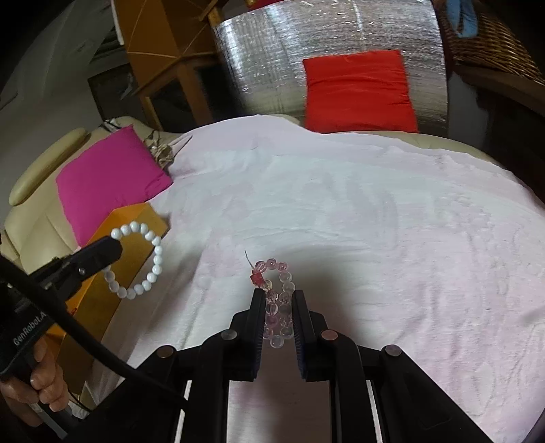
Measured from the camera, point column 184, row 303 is 22.4 centimetres away.
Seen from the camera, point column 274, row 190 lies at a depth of 34.4 centimetres.
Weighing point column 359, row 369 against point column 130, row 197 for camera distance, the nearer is point column 359, row 369.
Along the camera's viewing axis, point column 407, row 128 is 52.1 centimetres out.
